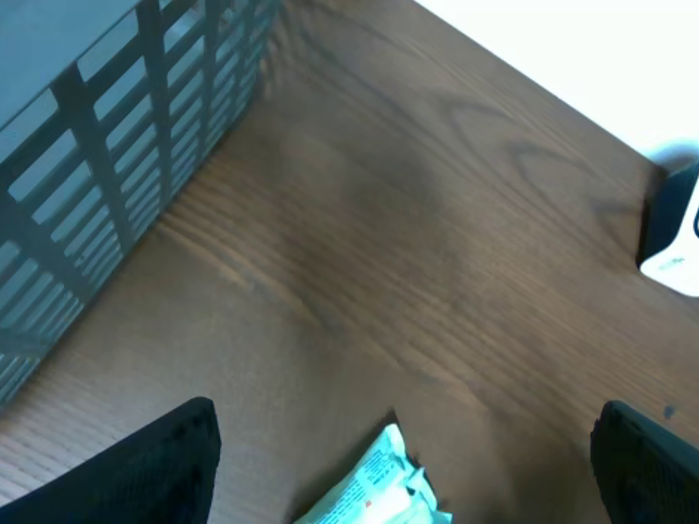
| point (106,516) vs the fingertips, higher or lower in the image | Lower |
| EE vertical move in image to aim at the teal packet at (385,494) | Down |
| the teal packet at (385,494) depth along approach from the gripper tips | 6.1 in |
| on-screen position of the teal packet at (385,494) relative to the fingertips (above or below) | Below |
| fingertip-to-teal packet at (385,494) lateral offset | Left by 0.4 in |
